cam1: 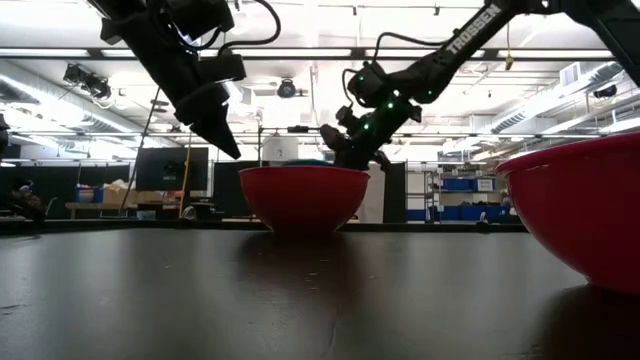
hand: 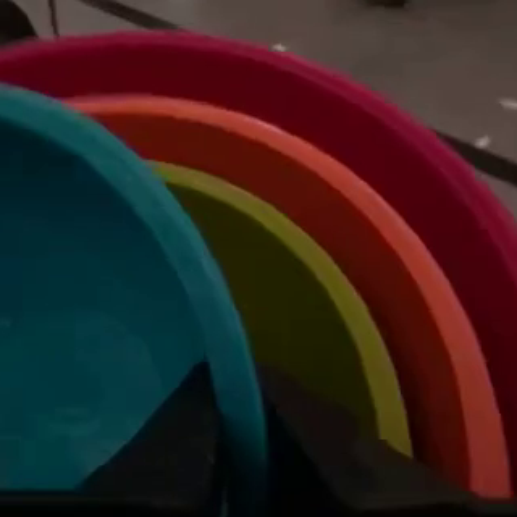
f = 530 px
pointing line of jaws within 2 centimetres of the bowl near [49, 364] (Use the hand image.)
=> no
